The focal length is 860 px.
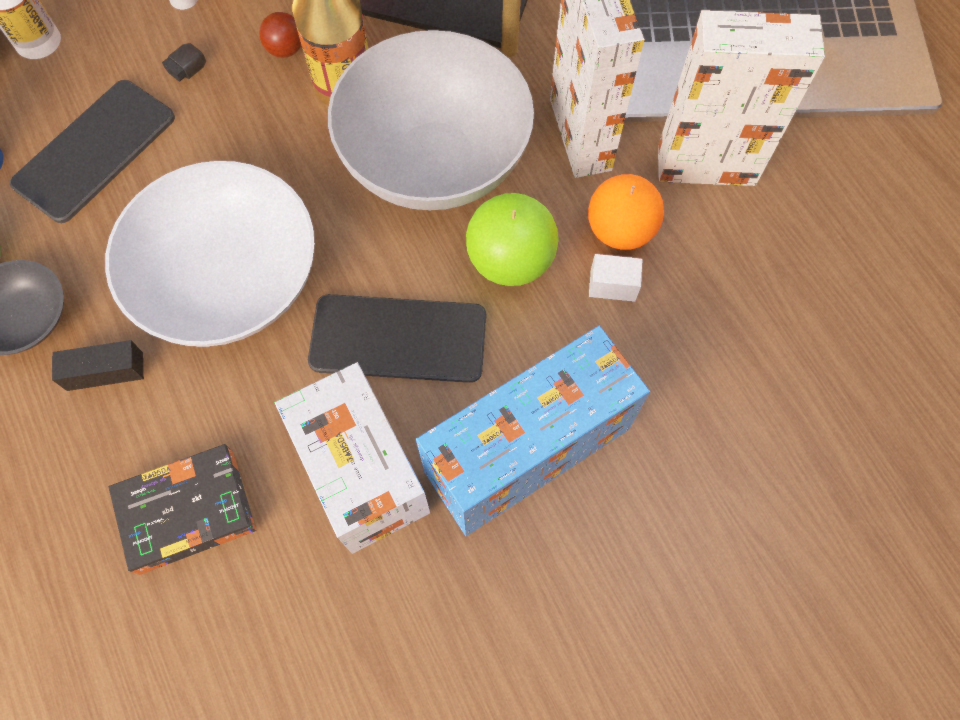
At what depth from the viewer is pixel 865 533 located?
696 mm

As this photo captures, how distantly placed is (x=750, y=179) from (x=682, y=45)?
6.48 inches

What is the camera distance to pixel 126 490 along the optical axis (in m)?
0.683

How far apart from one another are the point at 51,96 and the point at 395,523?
561mm

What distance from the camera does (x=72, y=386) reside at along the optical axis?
73.4 centimetres

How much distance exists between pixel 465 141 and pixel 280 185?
184 mm

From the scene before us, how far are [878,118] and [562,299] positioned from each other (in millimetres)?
373

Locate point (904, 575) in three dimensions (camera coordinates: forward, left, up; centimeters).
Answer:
(68.4, -33.7, -17.1)

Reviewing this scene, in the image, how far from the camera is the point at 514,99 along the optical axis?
0.798 m

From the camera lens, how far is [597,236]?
77.0 centimetres

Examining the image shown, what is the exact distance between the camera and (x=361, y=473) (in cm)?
63.5

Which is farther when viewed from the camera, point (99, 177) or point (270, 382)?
point (99, 177)

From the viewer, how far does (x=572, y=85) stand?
75.3 cm

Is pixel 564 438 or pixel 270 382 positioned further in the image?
pixel 270 382

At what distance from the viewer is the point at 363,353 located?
745 mm

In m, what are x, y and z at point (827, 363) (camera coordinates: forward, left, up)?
(0.750, -0.303, -0.003)

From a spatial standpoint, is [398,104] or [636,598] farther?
[398,104]

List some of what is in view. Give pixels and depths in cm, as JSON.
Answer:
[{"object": "block", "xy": [97, 365], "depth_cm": 72.0}]
